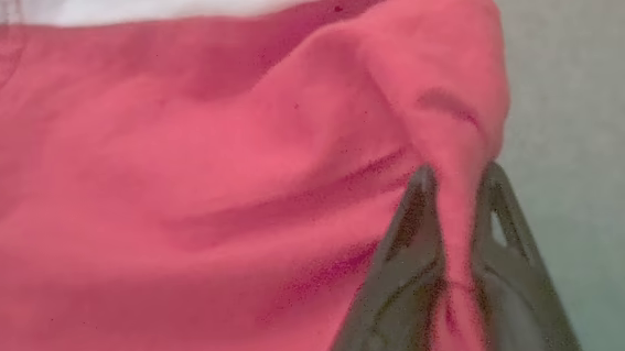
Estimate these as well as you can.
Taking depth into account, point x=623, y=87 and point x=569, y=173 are 2.4 inches apart.
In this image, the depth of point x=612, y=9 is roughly 9.9 inches.
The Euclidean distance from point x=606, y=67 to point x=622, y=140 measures 1.8 inches.
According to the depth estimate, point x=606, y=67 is 8.8 inches from the camera.
